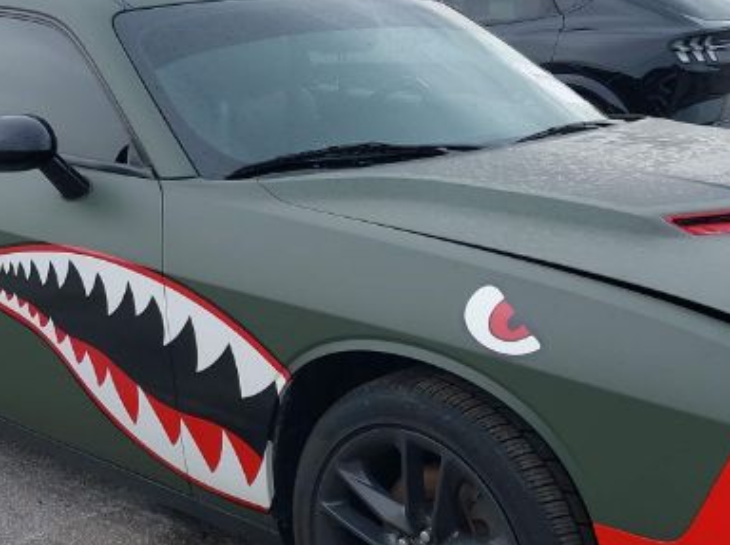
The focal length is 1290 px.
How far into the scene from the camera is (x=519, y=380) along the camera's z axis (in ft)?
7.38

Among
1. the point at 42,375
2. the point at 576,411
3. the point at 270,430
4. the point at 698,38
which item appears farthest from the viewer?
the point at 698,38

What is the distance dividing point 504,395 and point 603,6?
18.8 feet

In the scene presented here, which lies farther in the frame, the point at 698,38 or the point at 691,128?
the point at 698,38

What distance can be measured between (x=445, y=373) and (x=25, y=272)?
1324 mm

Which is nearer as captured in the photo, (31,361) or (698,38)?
(31,361)

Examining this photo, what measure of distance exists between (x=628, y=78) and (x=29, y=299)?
4.79 meters

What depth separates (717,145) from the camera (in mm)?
3276

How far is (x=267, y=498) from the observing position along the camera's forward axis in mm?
2831

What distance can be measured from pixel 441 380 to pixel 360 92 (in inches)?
44.8

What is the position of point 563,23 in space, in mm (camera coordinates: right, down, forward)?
(1185, -1481, 7715)

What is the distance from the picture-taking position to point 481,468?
2305 millimetres

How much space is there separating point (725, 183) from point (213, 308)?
114cm

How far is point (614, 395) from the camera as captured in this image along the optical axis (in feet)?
6.97

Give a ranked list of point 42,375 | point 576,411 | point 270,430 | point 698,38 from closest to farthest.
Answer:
point 576,411 → point 270,430 → point 42,375 → point 698,38

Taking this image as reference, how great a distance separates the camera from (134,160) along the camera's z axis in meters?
3.08

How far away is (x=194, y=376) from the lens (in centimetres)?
289

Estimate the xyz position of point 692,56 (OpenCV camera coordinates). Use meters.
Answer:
(1.83, -1.21, 7.19)

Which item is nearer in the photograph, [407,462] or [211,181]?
[407,462]

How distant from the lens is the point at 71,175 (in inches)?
122

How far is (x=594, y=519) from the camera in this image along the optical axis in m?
2.20

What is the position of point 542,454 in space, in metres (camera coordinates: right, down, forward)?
(0.32, 0.33, 2.28)

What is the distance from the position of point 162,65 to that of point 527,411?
1432 mm
